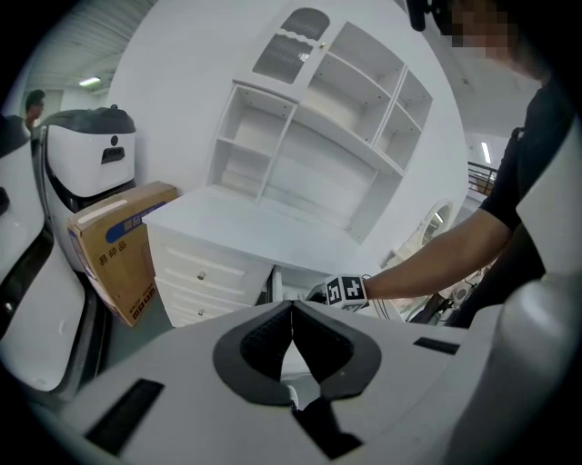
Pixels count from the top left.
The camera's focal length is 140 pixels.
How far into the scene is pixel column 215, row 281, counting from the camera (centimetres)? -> 39.1 cm.
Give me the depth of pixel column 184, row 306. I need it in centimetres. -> 44.4 cm.
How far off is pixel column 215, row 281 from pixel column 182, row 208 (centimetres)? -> 26.4 cm.
